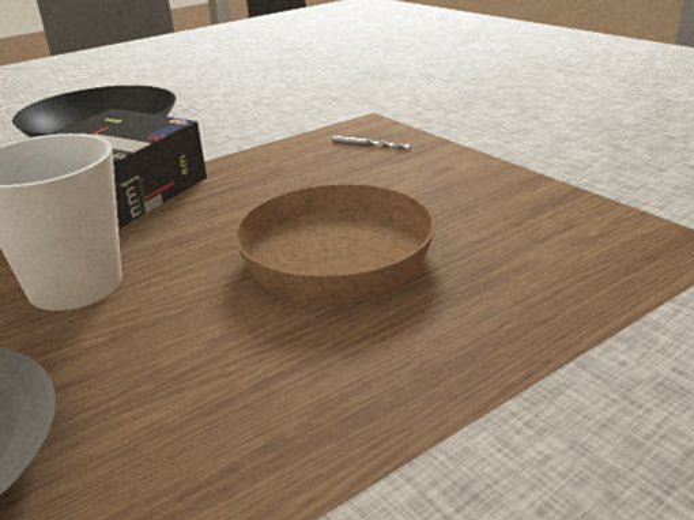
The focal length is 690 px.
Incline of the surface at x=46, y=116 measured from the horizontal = 44°
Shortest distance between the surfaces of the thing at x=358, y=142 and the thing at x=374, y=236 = 5.6 in
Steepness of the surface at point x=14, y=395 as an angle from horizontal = 19°
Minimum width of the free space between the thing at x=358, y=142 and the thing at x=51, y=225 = 10.8 in
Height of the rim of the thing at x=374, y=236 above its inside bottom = 0.8 in
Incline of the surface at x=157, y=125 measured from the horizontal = 0°
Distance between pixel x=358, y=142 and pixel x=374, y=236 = 8.0 in
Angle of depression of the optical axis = 30°
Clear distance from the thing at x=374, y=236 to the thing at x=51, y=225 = 3.0 in
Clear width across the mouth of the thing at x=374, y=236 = 5.3 in
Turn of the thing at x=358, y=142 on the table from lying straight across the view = 24°
